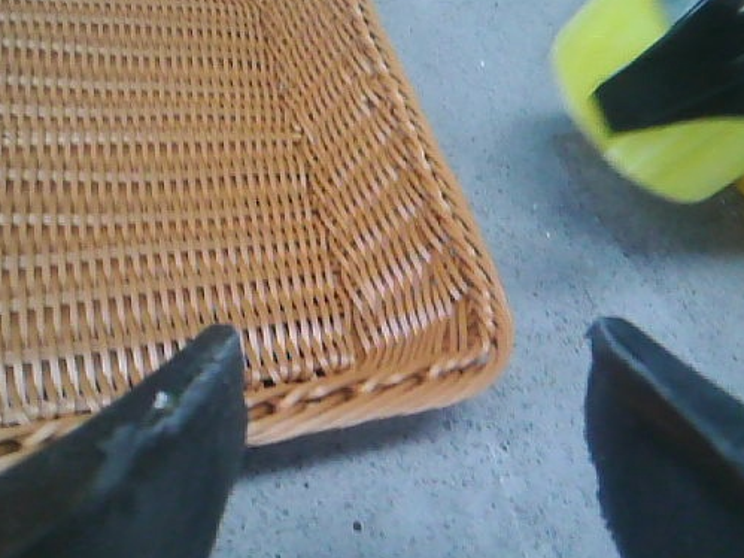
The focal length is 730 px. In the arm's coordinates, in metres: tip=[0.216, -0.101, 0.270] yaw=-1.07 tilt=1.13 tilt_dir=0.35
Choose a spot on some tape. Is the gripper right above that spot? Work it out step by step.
Tape: at (670, 132)
Spot straight below the gripper: below the picture
Gap right in the picture ≈ 0.134 m
Gap up in the picture ≈ 0.175 m
Picture right, in the arm's axes = (cos(yaw), sin(yaw)) = (cos(-1.07), sin(-1.07)) = (0.480, -0.877)
Picture up, in the arm's axes = (-sin(yaw), cos(yaw)) = (0.877, 0.480)
Move = gap right * picture right + gap up * picture up = 0.134 * (0.480, -0.877) + 0.175 * (0.877, 0.480) = (0.218, -0.034) m
New position = tip + move = (0.216, -0.101) + (0.218, -0.034) = (0.434, -0.135) m
Distance to move = sqrt(0.218^2 + (-0.034)^2) = 0.221 m
Lined up (within 0.02 m)? 0.221 >= 0.02, so no
